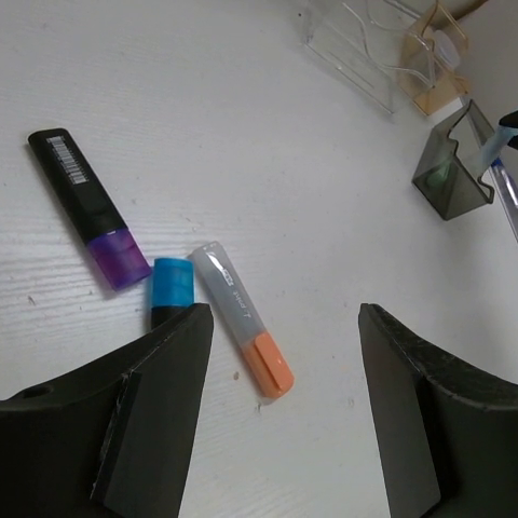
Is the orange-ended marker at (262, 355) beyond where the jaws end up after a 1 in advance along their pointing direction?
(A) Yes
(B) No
A

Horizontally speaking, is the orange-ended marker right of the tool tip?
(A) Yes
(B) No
B

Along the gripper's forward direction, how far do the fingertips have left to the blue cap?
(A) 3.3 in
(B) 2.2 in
A

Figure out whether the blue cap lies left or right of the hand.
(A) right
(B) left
B

